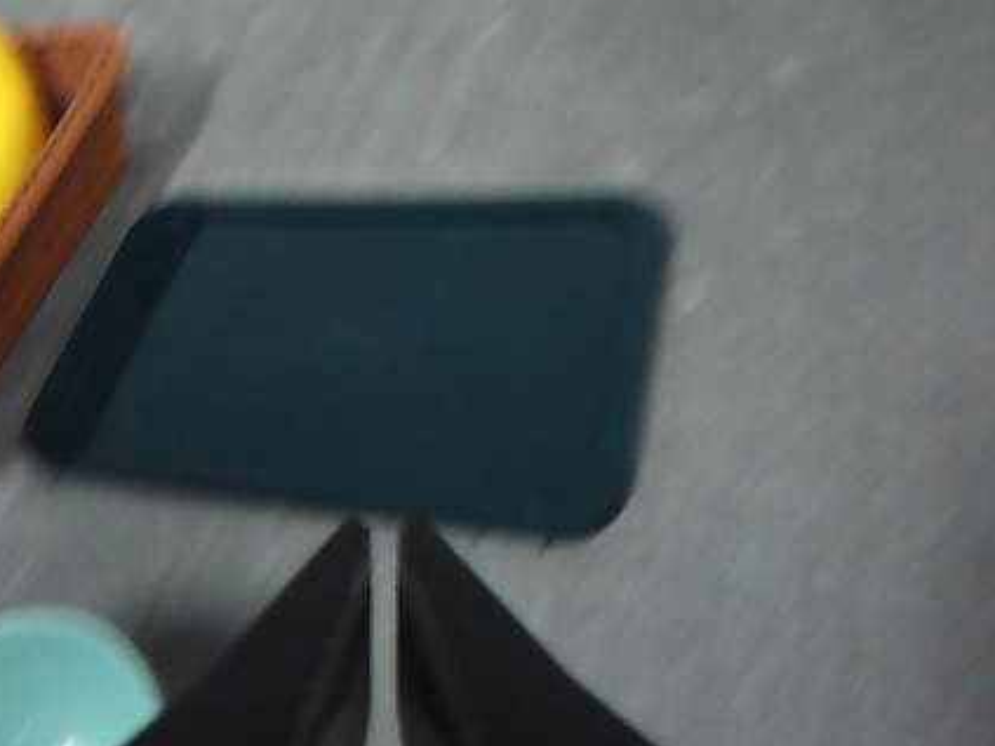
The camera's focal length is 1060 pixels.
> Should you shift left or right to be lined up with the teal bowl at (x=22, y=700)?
Left
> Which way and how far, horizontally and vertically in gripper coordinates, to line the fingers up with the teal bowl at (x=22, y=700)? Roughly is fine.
Left: 12 cm, then down: 19 cm
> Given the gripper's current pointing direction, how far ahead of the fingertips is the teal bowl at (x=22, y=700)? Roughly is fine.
Approx. 18 cm
